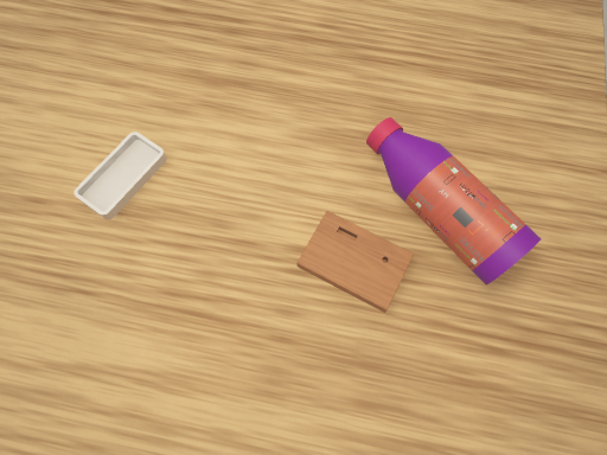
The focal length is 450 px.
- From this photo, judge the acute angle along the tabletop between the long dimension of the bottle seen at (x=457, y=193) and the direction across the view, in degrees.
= 51
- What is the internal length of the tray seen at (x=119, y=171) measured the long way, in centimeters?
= 7.1
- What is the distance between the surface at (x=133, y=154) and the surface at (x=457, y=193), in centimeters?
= 27.7
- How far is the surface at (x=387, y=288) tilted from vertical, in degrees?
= 90
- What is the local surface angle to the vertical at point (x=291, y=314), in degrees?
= 90
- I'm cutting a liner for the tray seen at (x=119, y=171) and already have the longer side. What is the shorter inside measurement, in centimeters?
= 3.2
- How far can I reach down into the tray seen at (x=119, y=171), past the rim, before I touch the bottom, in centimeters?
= 0.8
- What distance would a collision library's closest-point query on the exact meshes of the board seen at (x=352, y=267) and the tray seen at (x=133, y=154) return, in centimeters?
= 15.0
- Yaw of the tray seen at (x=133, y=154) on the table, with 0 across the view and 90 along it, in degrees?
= 55
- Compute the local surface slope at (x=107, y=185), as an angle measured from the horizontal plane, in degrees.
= 0
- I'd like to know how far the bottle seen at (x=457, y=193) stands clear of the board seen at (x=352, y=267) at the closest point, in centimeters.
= 2.3
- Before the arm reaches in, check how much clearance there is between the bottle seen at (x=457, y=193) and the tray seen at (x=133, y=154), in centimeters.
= 17.6
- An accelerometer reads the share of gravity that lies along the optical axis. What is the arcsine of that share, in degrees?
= 69
